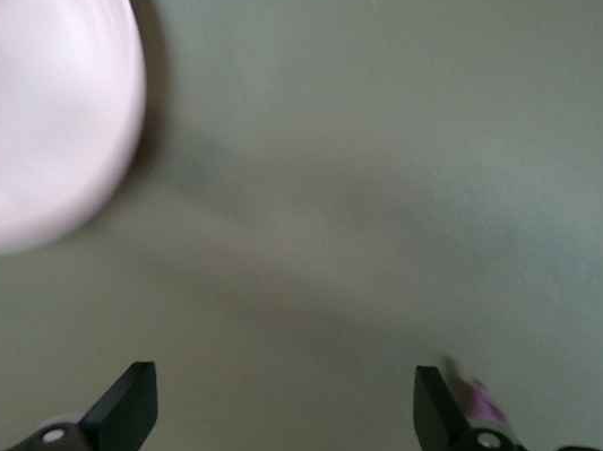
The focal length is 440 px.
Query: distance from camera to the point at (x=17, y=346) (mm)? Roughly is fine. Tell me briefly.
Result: It's about 289 millimeters away.
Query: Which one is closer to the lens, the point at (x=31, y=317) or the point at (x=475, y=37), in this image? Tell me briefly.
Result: The point at (x=475, y=37) is closer to the camera.
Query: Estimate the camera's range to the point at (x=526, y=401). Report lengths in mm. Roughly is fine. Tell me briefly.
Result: It's 306 millimeters away.
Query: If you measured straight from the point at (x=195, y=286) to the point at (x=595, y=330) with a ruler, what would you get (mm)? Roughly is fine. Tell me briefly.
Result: Around 271 millimeters.
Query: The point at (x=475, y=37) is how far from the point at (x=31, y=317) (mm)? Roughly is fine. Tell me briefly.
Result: Roughly 320 millimeters.
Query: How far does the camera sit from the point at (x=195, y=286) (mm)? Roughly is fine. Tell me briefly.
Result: It's roughly 280 millimeters from the lens.
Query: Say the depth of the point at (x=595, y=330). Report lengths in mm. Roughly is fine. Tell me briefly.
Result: The point at (x=595, y=330) sits about 293 millimeters away.
